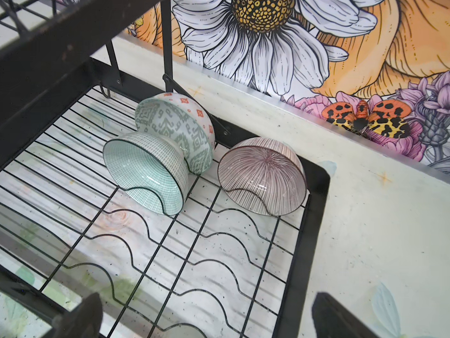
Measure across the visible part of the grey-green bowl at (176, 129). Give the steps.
True size: about 10.2 cm
Edges: (144, 99), (212, 151)
Size in pixels = sqrt((212 - 144)^2 + (151 - 99)^2) = 86 px
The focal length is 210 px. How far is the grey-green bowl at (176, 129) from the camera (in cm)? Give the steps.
Depth = focal length * true size / size in pixels = 210 * 10.2 / 86 = 24.9 cm
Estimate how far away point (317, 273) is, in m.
0.296
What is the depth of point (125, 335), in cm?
24.2
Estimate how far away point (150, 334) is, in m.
0.242
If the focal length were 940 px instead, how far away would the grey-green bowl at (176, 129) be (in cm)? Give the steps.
Depth = focal length * true size / size in pixels = 940 * 10.2 / 86 = 111.5 cm
